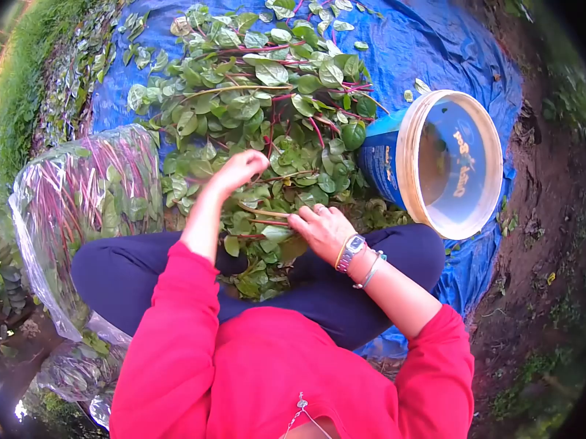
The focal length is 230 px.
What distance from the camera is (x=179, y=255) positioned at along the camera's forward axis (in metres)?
0.299

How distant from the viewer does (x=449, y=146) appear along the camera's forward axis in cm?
51.3

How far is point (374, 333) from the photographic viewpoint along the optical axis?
2.616 feet

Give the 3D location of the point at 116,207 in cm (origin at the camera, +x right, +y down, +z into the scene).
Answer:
(-35.3, -2.8, 35.1)

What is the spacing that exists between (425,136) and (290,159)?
1.268ft

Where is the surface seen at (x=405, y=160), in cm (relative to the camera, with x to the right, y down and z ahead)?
(19.1, -10.0, 33.6)

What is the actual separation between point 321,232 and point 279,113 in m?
0.318

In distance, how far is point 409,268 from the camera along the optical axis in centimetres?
32.3

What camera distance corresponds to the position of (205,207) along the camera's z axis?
1.116 feet

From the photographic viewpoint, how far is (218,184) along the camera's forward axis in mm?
357

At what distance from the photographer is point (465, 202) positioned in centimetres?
46.1

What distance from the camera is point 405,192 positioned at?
358 millimetres

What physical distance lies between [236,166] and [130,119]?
45.0 centimetres

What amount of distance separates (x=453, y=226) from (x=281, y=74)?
20.12 inches

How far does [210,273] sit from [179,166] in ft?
1.206

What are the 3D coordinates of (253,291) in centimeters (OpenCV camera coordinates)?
(-11.9, 22.1, 65.9)

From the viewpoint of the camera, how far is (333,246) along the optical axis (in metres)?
0.342
